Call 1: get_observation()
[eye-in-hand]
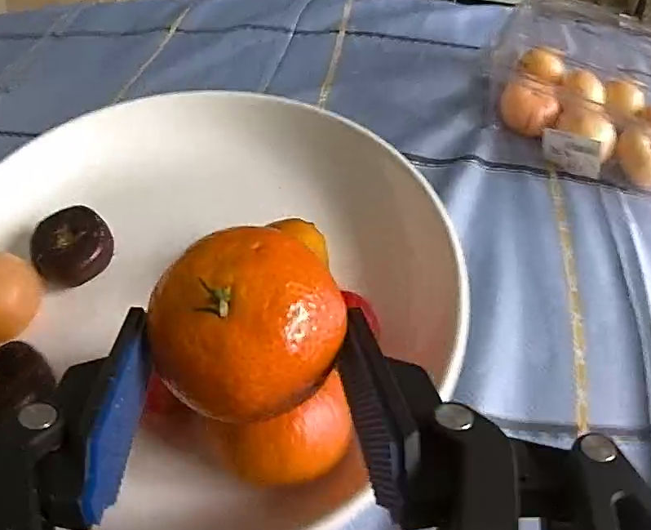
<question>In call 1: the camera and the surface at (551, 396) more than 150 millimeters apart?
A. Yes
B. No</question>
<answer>A. Yes</answer>
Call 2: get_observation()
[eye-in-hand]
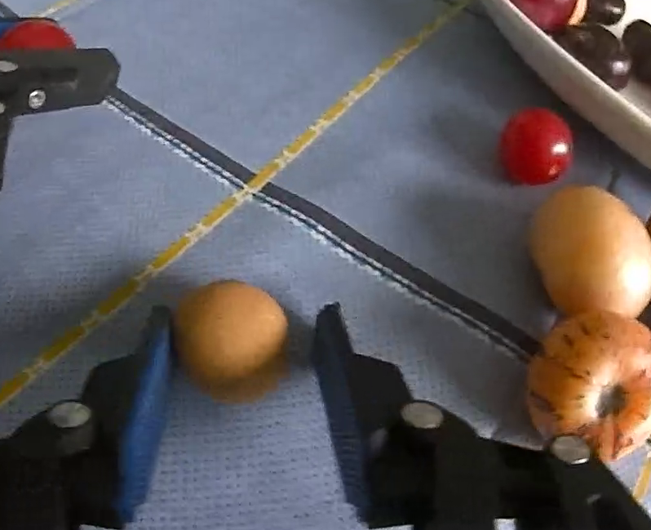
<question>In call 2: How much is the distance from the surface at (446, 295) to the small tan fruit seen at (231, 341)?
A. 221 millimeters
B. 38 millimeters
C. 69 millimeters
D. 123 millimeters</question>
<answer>C. 69 millimeters</answer>
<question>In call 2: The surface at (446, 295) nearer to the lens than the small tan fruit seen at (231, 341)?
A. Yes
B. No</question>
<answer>B. No</answer>
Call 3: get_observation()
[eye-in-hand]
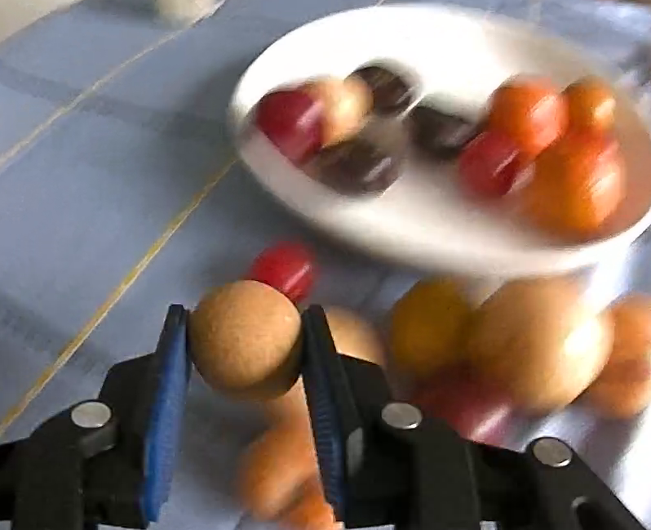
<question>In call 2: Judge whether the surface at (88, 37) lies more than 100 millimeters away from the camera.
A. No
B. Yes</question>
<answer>B. Yes</answer>
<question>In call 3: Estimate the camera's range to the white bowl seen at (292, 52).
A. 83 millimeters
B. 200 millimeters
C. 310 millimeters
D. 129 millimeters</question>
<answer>C. 310 millimeters</answer>
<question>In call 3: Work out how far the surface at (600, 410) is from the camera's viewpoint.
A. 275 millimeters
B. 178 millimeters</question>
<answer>B. 178 millimeters</answer>
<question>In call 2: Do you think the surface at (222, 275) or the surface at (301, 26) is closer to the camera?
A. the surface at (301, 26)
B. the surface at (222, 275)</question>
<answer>B. the surface at (222, 275)</answer>
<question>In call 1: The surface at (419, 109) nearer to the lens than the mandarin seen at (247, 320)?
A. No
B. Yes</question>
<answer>A. No</answer>
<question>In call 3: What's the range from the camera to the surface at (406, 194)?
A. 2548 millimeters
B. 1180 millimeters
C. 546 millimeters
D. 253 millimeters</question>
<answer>D. 253 millimeters</answer>
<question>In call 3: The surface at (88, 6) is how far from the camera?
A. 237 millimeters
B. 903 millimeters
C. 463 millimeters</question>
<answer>C. 463 millimeters</answer>
